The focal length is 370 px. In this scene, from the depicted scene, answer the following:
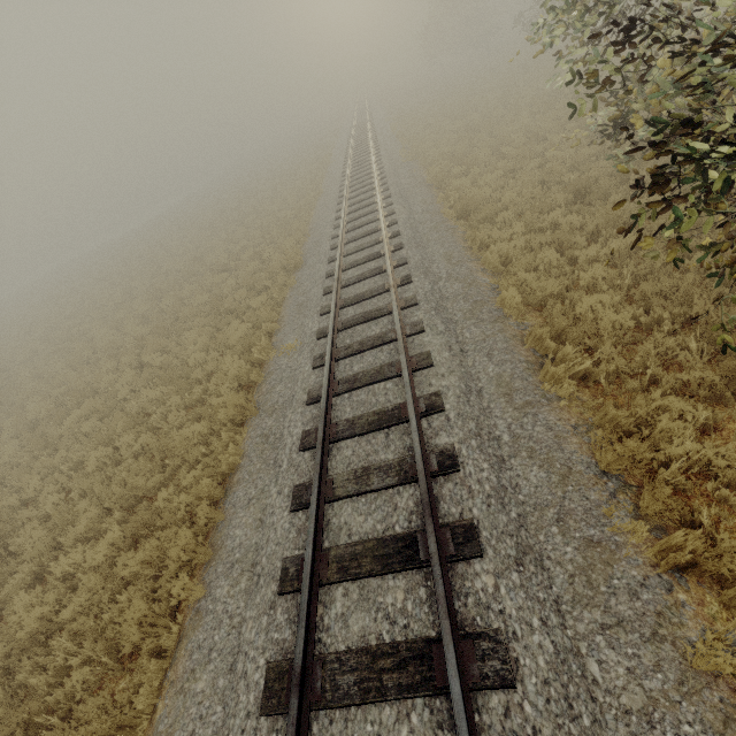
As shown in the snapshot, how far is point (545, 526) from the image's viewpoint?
4082 millimetres

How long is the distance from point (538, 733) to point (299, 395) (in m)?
5.74

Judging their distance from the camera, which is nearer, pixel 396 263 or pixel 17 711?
pixel 17 711

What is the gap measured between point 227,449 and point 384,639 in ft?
16.6

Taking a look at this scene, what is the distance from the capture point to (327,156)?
2670 cm

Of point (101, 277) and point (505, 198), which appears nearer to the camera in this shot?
point (505, 198)

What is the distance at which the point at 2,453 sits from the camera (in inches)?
464

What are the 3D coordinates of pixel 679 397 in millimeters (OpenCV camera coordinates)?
(3986, 376, 4715)

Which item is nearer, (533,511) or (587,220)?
(533,511)

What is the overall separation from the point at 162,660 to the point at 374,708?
10.4 ft

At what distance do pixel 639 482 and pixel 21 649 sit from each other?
9499mm

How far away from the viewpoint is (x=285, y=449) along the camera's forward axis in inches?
253

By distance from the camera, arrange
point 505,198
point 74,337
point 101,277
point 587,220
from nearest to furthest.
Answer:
1. point 587,220
2. point 505,198
3. point 74,337
4. point 101,277

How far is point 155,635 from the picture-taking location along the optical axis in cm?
518

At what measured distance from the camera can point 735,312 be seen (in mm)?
5270

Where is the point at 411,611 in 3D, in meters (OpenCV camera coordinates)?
(0.45, 2.54, 3.84)

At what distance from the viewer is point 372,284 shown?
9719mm

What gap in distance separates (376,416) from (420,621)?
9.55 ft

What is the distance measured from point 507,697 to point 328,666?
1707 millimetres

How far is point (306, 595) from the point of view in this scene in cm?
414

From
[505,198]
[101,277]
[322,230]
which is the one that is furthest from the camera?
[101,277]

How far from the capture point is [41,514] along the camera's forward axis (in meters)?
8.55

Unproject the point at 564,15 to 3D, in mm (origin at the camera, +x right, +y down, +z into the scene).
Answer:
(3340, -6005, 6270)
